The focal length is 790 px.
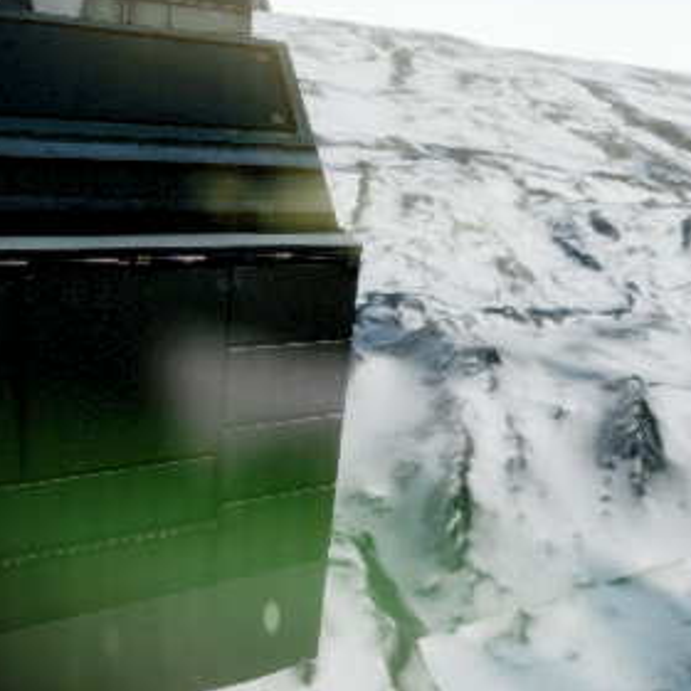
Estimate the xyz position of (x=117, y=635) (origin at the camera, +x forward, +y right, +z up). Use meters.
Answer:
(4.18, -1.16, -1.47)

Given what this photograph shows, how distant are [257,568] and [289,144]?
92.2 inches

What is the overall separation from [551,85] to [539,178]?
13825mm

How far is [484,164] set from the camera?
16.9 metres

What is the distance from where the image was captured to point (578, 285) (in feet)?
40.4

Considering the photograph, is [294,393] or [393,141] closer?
[294,393]

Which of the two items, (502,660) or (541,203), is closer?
(502,660)

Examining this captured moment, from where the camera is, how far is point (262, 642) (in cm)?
465

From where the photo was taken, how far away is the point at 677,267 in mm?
13838

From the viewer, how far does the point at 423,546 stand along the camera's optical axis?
634 cm

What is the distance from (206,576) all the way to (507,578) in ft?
9.33

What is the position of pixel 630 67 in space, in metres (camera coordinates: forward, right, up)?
(38.94, 14.55, 14.23)

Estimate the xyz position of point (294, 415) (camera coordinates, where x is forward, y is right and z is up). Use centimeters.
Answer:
(418, -26, -35)

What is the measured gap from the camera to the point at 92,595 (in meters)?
4.03

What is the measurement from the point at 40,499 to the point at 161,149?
1771mm

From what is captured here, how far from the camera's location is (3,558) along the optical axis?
147 inches

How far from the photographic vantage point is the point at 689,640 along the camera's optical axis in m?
5.86

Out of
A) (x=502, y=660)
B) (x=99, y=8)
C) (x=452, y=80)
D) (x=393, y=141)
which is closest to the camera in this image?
(x=502, y=660)

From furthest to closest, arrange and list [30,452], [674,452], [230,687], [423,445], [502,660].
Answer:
[674,452], [423,445], [502,660], [230,687], [30,452]

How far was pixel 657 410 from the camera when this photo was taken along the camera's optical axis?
814cm

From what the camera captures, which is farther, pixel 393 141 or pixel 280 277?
pixel 393 141

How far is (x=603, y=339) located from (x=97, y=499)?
796 cm

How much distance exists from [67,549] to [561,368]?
6.54 meters
